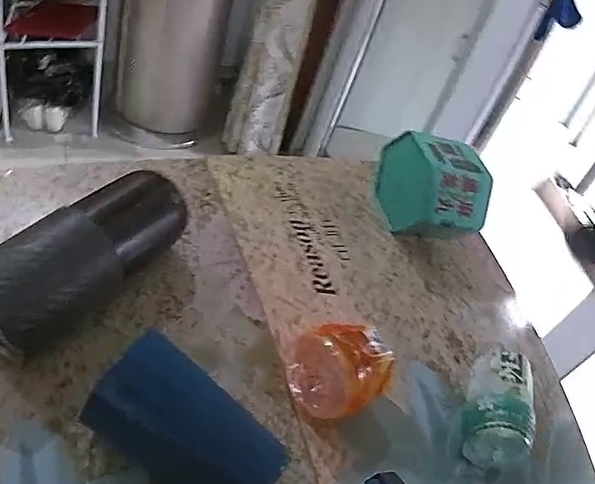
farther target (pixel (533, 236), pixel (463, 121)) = pixel (533, 236)
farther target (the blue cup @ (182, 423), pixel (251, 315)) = pixel (251, 315)
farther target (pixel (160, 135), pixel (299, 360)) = pixel (160, 135)
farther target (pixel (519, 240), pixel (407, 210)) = pixel (519, 240)
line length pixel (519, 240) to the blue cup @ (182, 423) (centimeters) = 225
